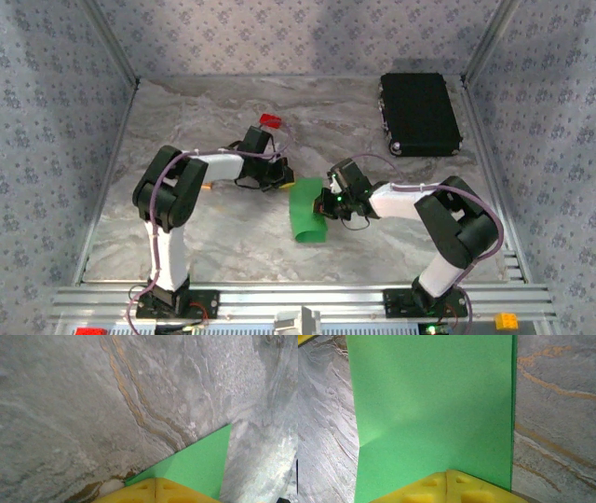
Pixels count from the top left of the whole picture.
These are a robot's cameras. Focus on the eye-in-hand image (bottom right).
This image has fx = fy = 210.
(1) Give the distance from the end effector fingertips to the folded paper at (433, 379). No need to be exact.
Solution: It measures 2 inches.
